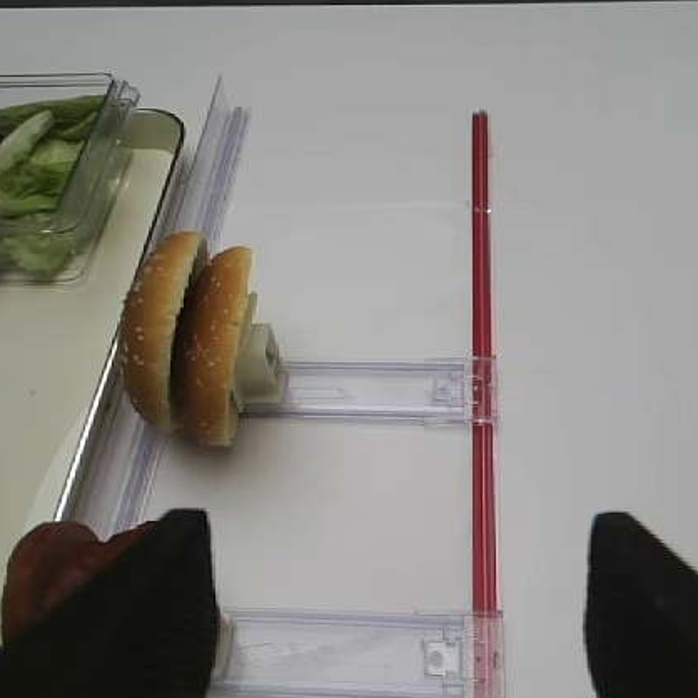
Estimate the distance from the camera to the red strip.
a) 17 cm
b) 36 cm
b
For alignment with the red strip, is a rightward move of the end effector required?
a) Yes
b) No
a
